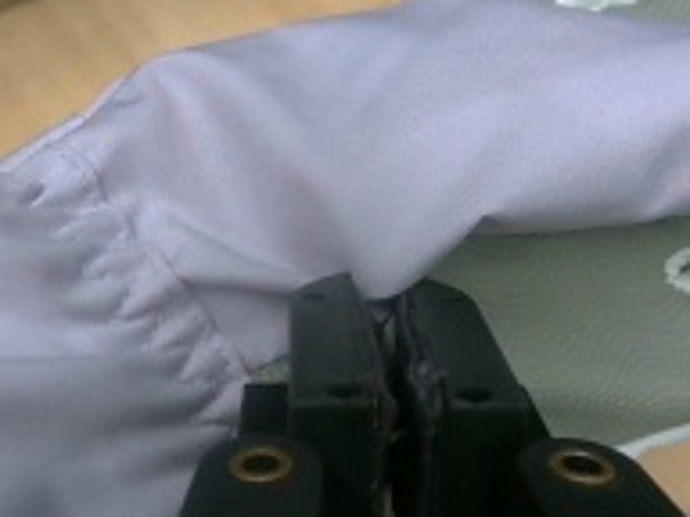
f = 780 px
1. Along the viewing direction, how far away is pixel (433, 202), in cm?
8.6 cm
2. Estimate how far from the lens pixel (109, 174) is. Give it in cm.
9.7 cm
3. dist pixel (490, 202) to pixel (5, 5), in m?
0.239 m
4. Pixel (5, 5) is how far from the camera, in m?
0.268 m
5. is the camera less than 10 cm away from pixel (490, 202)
yes
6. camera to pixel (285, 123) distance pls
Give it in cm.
9.1 cm
